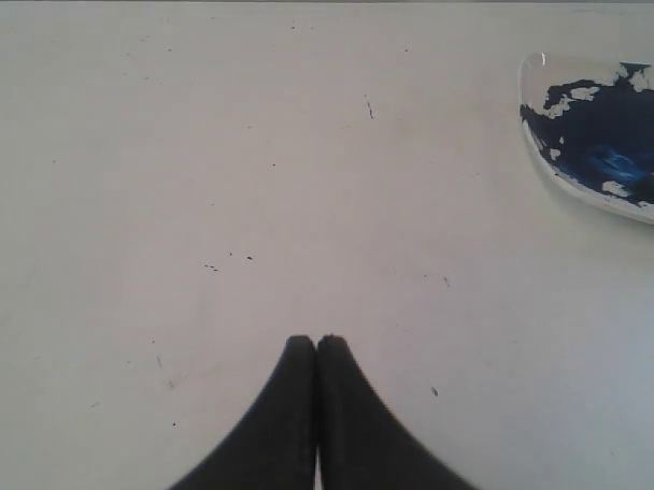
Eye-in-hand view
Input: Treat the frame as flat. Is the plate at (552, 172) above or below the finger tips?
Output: Above
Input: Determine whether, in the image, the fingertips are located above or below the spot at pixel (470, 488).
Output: Above
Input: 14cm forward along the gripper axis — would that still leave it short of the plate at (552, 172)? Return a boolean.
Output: True
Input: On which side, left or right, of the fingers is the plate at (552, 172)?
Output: right
